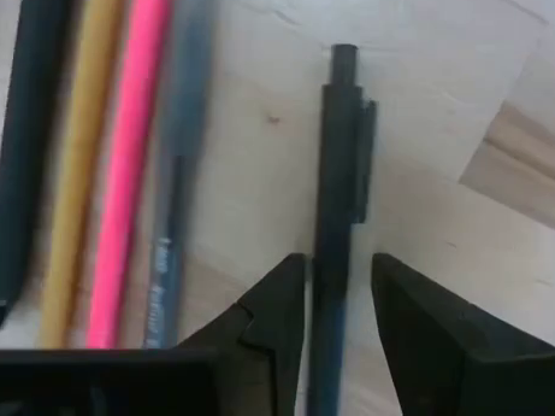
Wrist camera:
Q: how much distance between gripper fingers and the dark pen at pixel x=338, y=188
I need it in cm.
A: Approximately 2.4 cm.
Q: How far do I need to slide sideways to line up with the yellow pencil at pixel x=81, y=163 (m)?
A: My estimate is 0.069 m left.
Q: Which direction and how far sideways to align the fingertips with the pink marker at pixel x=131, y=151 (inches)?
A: Best guess: 2.2 in left.
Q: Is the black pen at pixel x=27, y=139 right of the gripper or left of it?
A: I'd say left.
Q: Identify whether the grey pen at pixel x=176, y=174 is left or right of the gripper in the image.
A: I'd say left.
